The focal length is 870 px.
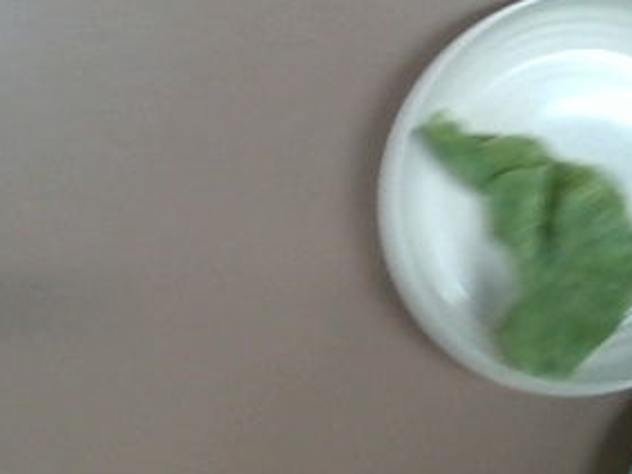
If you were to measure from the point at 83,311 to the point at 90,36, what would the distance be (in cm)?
13.7

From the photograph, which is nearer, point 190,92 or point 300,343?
point 190,92

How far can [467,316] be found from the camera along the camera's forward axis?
0.436 m

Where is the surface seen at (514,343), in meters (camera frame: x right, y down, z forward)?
(0.099, 0.053, 0.433)

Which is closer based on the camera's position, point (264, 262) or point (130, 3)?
point (130, 3)

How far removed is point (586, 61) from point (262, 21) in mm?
160

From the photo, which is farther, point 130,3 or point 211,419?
point 211,419

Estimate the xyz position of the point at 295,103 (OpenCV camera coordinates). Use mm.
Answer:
(-10, -66, 425)

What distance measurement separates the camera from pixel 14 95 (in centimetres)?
41.9

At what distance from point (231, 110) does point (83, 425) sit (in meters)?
0.181

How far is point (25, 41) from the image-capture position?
41.4cm

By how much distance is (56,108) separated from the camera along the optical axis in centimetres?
42.1

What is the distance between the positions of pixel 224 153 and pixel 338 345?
0.377 feet

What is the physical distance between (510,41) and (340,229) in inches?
4.87

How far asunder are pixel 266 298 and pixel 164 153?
9.0 cm

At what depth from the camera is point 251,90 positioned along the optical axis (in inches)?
16.65

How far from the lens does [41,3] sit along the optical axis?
41.1 cm

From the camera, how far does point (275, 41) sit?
41.9 cm

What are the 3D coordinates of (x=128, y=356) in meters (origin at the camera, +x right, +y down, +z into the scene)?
(-0.096, 0.061, 0.447)

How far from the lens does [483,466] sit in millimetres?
467

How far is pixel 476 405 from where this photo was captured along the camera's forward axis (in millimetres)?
460
